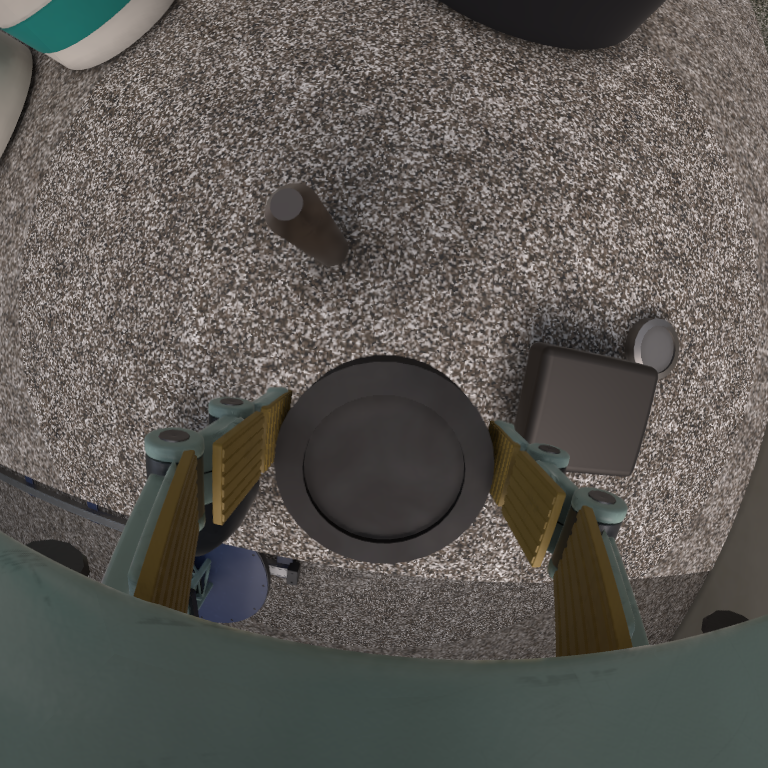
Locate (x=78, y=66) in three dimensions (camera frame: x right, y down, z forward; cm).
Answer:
(-43.6, -45.3, 31.7)

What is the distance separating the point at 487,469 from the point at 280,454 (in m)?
0.103

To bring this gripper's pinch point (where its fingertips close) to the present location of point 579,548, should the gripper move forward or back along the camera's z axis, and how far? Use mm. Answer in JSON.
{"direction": "back", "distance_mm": 96}

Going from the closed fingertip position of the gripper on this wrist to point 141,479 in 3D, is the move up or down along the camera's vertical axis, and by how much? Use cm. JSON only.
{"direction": "down", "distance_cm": 9.4}

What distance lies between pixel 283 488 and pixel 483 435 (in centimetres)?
10.3

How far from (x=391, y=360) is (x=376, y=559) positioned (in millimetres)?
107

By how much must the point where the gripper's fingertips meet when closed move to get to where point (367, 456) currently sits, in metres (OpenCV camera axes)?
(-0.010, 0.005, -0.005)

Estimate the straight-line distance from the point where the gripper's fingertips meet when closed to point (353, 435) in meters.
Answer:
0.019

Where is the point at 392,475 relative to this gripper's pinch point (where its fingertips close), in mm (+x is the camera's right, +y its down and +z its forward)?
(2, 15, -4)

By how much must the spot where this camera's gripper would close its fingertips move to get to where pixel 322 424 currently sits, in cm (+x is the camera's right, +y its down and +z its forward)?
(-3.1, -1.1, -0.8)

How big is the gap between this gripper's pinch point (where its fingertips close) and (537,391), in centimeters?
20.3

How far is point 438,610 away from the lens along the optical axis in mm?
1400

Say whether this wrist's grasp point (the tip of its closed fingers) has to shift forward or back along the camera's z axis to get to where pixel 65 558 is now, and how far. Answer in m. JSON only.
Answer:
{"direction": "back", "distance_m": 0.165}

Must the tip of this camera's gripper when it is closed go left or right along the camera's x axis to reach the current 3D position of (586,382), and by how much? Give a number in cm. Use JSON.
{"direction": "right", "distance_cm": 18.6}

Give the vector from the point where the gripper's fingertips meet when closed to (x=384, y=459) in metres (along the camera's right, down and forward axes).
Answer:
(-0.002, 0.006, -0.005)

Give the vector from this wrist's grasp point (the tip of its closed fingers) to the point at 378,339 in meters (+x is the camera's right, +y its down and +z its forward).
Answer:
(-0.007, -0.076, 0.211)

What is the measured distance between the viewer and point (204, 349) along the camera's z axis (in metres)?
0.413

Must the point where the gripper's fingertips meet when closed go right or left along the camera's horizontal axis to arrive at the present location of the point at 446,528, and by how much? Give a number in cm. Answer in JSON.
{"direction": "right", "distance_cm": 3.1}

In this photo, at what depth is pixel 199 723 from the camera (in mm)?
17

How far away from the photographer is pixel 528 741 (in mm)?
19
